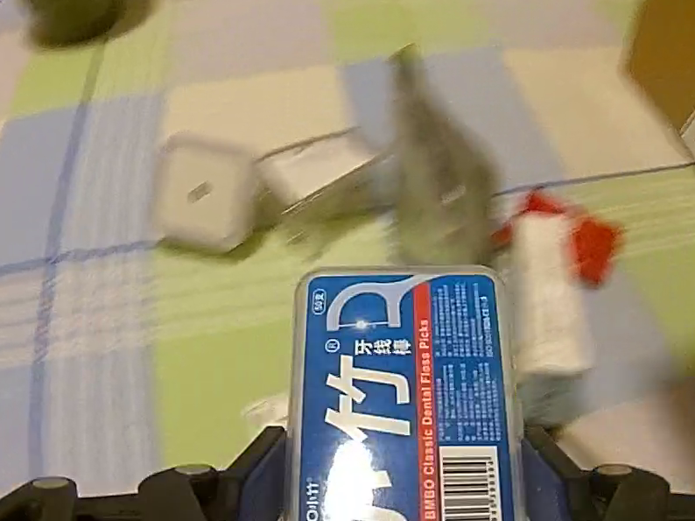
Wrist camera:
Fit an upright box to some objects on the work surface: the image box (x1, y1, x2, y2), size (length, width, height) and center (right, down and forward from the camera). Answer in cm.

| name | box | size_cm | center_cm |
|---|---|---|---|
| small white box | [152, 134, 261, 254] | [6.7, 4.6, 5.0] | [-8.7, -3.5, 39.6] |

